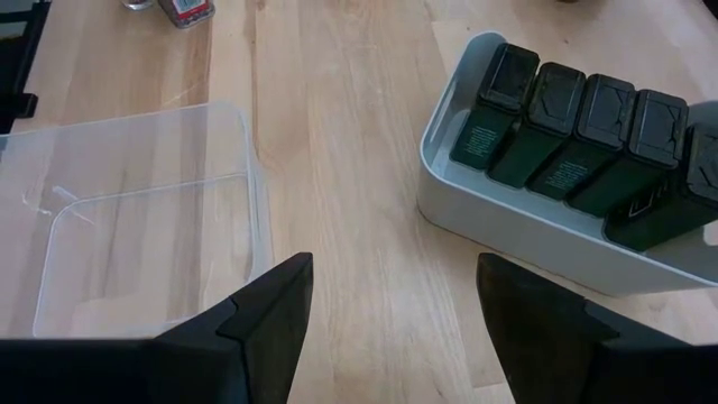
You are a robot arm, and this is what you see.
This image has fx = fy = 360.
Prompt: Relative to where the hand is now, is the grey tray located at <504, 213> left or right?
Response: right

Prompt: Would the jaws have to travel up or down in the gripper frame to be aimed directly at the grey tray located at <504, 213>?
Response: down

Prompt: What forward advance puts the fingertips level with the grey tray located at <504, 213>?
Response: about 111 mm

